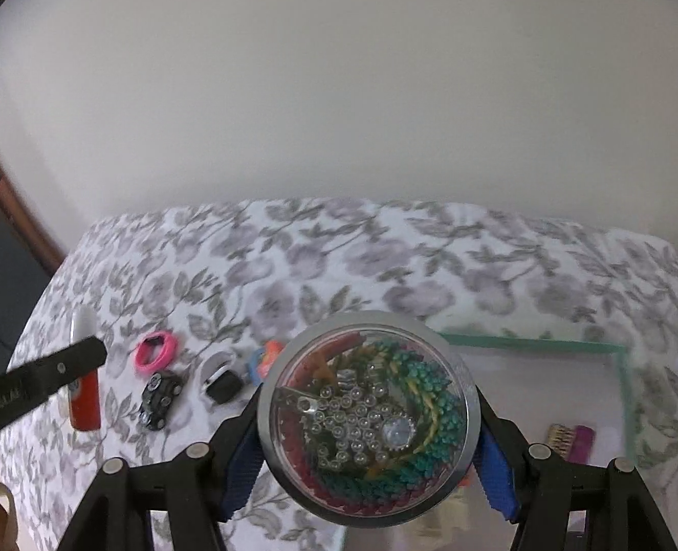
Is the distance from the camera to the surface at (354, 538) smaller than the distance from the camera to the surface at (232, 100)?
yes
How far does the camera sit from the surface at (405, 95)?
about 33.1 cm
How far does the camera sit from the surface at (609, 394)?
about 19.6 cm
